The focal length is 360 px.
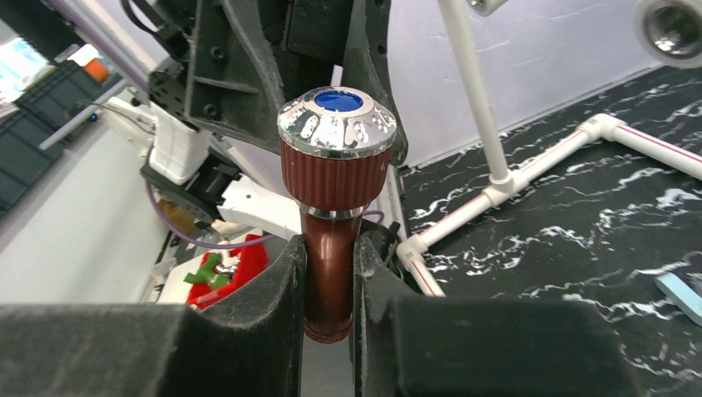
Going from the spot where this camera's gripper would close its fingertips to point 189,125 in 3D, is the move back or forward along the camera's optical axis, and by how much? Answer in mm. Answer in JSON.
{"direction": "forward", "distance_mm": 226}

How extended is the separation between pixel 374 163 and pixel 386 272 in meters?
0.033

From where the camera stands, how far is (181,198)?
50.1 centimetres

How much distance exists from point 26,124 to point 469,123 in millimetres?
2506

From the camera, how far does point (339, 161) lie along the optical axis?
4.06 inches

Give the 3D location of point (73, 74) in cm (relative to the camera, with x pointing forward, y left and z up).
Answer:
(237.2, 186.2, 85.8)

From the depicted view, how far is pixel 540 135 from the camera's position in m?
0.642

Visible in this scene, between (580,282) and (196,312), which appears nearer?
(196,312)

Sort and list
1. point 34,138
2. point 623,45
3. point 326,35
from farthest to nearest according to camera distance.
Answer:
point 34,138
point 623,45
point 326,35

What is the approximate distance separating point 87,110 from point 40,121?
1.895m

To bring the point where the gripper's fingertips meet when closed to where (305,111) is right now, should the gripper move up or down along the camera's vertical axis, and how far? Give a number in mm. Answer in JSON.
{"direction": "up", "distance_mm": 45}

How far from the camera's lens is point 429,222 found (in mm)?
638

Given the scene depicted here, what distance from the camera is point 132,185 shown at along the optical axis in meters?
2.557

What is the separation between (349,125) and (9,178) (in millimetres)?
2563

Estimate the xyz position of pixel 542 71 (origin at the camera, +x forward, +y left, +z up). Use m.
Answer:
(0.670, -0.359, 0.246)

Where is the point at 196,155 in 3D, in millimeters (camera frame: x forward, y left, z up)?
(448, 194, 58)

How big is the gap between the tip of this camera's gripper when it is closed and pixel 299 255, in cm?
3.0

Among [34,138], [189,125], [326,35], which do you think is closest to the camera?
[326,35]

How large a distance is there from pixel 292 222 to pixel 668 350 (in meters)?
0.452

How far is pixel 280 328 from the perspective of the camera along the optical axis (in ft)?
0.283

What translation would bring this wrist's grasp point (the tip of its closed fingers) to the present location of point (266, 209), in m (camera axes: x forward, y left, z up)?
(0.364, 0.114, 0.007)

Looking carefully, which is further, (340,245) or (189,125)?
(189,125)

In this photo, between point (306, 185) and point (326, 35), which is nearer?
point (306, 185)

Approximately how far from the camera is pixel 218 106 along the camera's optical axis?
0.192 metres

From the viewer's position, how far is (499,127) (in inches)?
27.89

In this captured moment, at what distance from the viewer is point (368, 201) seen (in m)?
0.120

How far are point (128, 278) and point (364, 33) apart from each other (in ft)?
8.588
